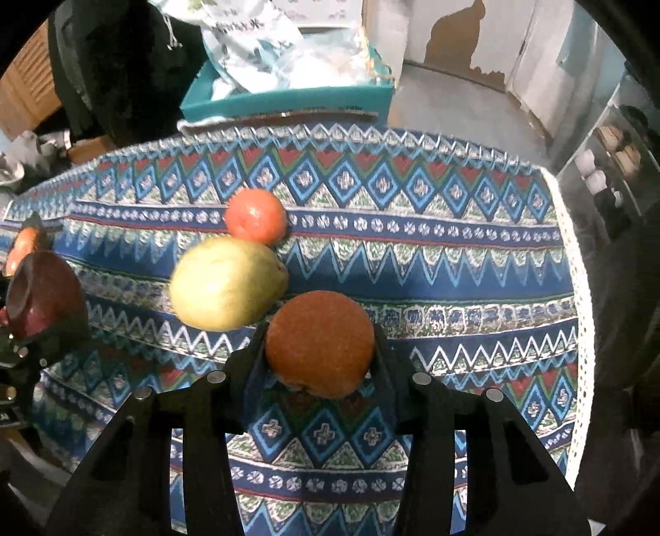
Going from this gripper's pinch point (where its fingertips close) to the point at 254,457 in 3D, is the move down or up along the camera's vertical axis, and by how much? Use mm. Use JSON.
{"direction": "down", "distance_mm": 98}

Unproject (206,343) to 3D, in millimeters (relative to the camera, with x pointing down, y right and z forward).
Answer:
(59, -87, 177)

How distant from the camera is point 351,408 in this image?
156mm

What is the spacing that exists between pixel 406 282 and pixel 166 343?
0.656 ft

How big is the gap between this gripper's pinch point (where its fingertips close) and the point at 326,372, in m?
0.047

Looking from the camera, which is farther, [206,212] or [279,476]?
[206,212]

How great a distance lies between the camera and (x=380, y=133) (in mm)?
221

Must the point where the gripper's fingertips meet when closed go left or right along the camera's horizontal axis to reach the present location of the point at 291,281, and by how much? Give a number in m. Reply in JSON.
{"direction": "left", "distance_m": 0.023}

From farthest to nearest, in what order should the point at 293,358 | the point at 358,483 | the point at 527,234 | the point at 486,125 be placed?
1. the point at 486,125
2. the point at 527,234
3. the point at 358,483
4. the point at 293,358

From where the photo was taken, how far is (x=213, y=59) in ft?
1.051

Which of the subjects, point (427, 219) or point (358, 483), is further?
point (427, 219)

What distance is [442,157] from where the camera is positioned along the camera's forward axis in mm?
215

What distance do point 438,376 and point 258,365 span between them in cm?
13.9

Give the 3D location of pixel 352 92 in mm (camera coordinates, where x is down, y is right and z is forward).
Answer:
(-264, 50, 317)

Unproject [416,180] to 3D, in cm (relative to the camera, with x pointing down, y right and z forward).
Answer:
(-8.0, 9.0, 21.5)

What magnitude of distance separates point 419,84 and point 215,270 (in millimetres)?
1319

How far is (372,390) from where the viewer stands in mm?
162

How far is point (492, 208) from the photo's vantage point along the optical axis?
0.203 meters

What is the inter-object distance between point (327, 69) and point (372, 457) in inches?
19.55

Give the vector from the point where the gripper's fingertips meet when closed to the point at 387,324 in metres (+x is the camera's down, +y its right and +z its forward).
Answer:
(0.006, 0.050, 0.051)

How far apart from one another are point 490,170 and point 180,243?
31.2cm

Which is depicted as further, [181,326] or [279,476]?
[181,326]

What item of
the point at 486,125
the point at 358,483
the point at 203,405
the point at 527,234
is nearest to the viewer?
the point at 203,405

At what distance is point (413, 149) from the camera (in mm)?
217

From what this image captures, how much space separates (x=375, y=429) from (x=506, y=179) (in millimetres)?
264

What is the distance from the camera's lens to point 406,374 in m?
0.079

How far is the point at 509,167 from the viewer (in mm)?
204
